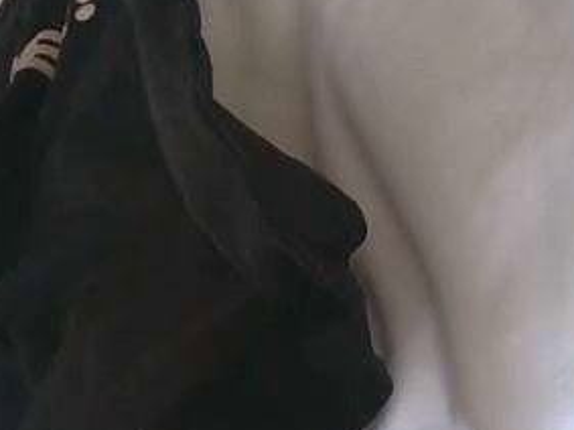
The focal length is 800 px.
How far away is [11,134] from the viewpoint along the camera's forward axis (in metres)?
0.462

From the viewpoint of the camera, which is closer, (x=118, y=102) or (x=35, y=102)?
(x=118, y=102)

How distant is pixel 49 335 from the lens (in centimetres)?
32.5

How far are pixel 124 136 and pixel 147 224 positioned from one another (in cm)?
6.5

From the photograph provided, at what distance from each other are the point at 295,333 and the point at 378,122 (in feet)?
0.259

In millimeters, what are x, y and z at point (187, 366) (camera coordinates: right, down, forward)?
(-30, 46, 237)

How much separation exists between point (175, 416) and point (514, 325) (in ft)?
0.352

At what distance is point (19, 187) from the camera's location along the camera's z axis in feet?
1.391

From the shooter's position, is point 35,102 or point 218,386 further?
point 35,102

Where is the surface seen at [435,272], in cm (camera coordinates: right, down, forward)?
(4.1, 1.6, 22.0)

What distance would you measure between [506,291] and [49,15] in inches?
17.97

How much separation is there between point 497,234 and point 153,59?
5.60 inches

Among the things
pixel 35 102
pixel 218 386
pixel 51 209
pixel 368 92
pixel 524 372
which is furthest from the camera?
pixel 35 102

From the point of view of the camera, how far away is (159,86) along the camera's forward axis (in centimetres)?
27.7

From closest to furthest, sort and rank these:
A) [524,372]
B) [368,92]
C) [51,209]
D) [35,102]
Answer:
[524,372]
[368,92]
[51,209]
[35,102]

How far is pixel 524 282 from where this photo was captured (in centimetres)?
19.8

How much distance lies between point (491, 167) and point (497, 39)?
0.041 m

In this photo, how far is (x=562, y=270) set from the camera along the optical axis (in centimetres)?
19.3

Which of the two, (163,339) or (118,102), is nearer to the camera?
(163,339)

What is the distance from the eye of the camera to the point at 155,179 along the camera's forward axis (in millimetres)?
329

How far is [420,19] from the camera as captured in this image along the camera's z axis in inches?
10.32

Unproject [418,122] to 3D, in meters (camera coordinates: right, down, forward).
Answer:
(0.040, -0.027, 0.246)

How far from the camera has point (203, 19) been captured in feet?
1.246
